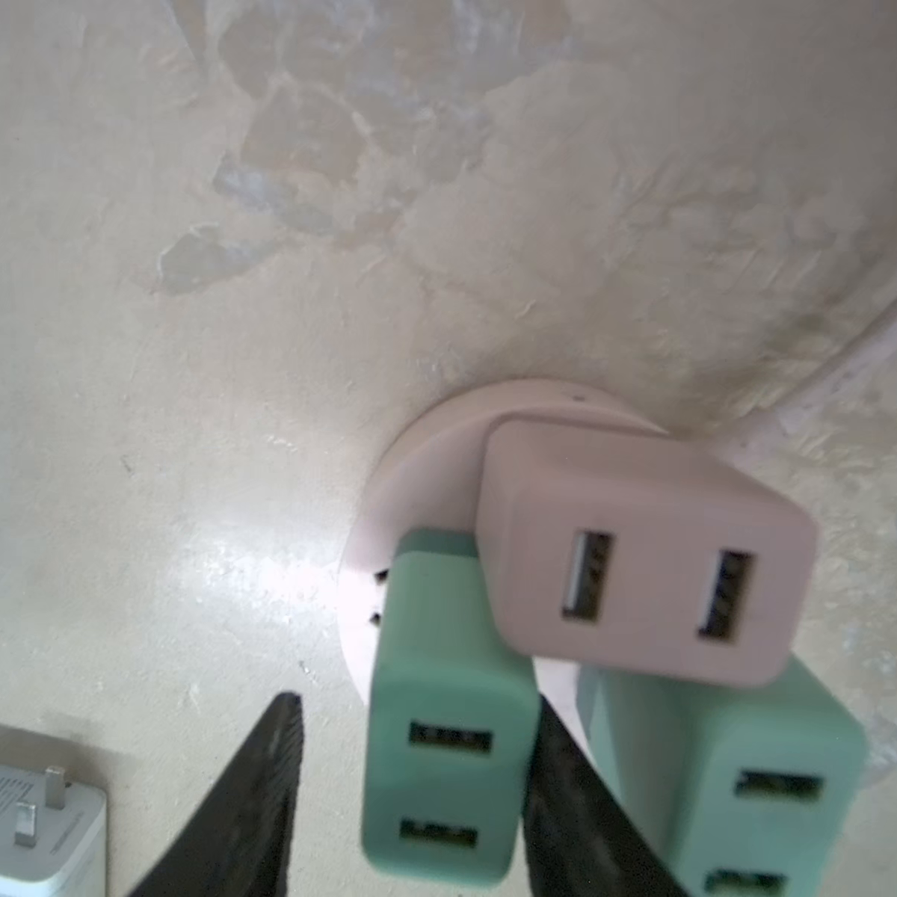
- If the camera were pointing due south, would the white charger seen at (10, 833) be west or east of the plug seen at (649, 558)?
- east
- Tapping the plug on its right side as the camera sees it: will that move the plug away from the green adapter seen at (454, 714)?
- no
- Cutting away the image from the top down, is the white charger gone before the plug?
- no
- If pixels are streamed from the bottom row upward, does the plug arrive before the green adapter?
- no
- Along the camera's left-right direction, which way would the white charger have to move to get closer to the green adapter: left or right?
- right
